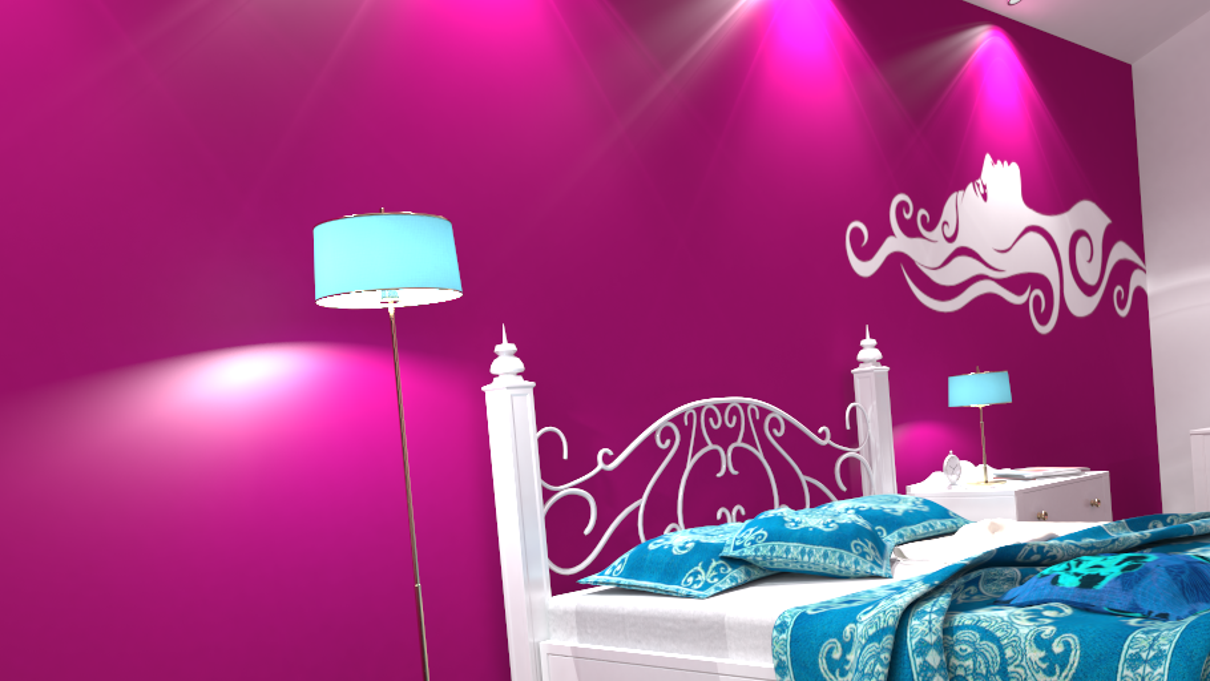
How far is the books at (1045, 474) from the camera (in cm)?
453.1
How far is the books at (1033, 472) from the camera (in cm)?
452.4
